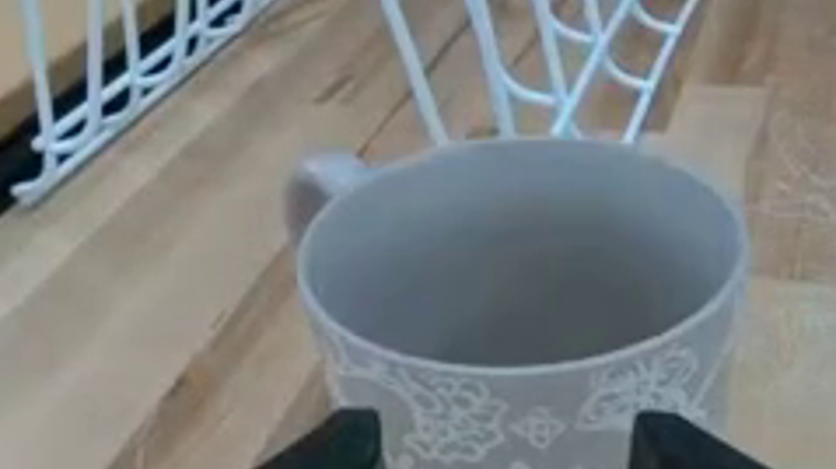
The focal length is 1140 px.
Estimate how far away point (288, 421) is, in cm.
35.8
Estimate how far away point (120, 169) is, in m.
0.526
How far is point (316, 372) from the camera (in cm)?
37.7
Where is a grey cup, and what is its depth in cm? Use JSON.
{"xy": [515, 264], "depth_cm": 29.6}
